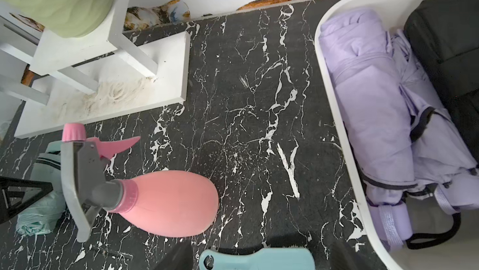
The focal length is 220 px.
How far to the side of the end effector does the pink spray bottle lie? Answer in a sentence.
Measured sideways from the fingers, the position of the pink spray bottle is 0.110 meters to the left.
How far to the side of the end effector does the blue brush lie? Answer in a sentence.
Measured sideways from the fingers, the position of the blue brush is 0.019 meters to the right.
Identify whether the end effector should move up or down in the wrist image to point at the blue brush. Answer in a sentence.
Seen from the hand camera, aiming at the blue brush calls for a shift down.
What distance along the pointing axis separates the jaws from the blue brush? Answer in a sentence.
For the fingertips to be even with the blue brush, the arm must advance 0.108 meters.
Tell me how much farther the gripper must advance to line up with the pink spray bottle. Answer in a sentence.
In the gripper's forward direction, the gap from the tips to the pink spray bottle measures 0.126 meters.
